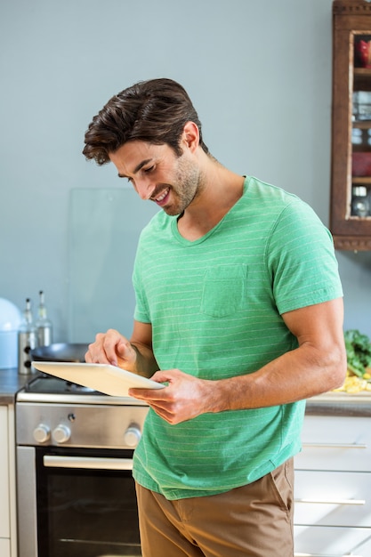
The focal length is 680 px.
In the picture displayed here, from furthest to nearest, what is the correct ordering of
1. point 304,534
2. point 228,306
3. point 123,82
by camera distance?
point 123,82
point 304,534
point 228,306

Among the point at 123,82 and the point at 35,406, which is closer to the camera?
the point at 35,406

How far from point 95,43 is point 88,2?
160 mm

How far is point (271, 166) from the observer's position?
264cm

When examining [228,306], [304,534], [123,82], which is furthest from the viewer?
[123,82]

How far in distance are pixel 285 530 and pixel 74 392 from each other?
3.40 feet

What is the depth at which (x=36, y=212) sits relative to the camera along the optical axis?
9.01 feet

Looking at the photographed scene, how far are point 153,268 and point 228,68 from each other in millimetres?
1492

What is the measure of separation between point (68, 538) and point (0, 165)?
146 centimetres

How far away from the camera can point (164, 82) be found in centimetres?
131

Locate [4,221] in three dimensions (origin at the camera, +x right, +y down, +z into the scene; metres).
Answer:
(-0.73, -0.23, 2.76)

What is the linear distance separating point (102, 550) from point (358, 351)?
1.08 metres

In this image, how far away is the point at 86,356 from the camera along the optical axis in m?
1.41

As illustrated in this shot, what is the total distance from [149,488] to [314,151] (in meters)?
1.66

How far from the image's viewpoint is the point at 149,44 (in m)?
2.65

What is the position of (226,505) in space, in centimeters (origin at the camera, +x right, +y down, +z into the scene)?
(8, 42, 126)

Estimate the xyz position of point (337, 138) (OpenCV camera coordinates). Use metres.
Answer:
(0.53, -0.48, 2.36)

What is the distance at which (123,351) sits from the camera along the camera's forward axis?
4.58 ft

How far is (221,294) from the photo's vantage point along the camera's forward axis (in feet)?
4.09

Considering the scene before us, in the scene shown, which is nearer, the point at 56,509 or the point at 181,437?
the point at 181,437

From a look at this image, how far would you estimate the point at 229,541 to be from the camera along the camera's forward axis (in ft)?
4.10

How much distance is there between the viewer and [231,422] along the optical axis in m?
1.27

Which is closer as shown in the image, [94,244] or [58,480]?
[58,480]
